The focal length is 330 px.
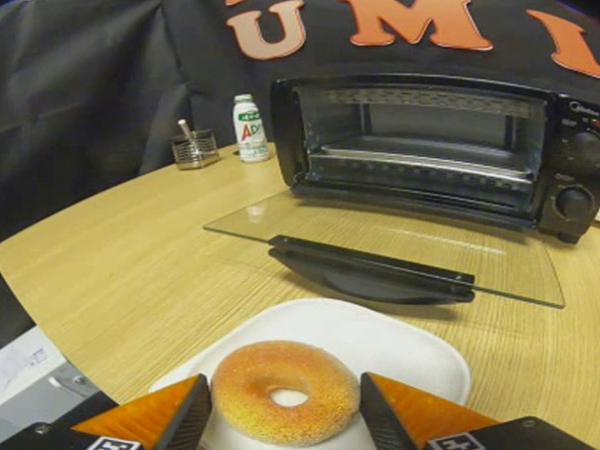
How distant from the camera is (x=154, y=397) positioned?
0.335 ft

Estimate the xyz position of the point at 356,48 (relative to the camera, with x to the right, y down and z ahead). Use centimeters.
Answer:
(17.5, -63.1, 85.1)

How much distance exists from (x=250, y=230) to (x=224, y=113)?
1.14 m

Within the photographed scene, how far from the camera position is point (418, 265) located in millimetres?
197

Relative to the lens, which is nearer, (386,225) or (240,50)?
(386,225)

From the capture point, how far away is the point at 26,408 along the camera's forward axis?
0.55 meters

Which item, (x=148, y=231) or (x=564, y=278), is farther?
(x=148, y=231)

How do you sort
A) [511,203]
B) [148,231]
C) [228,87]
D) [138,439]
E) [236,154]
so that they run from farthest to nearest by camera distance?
[228,87], [236,154], [148,231], [511,203], [138,439]

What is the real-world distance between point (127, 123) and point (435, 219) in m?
1.33

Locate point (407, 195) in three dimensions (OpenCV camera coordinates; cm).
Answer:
(11.7, -4.0, 34.1)

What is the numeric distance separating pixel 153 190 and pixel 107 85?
85.6cm

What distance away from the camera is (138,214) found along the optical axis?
507 mm

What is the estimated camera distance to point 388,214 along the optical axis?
36.7cm

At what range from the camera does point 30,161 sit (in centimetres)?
85.8

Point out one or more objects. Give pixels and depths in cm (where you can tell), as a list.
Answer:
- round wooden table [116, 266]: 33.8 cm
- white plate [405, 353]: 16.9 cm
- wire cup holder [194, 148]
- white box [22, 376]
- golden donut [285, 390]
- small white bottle [250, 127]: 77.1 cm

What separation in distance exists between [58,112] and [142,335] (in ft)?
3.96

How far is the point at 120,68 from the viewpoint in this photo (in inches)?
42.52

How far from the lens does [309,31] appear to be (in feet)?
2.90
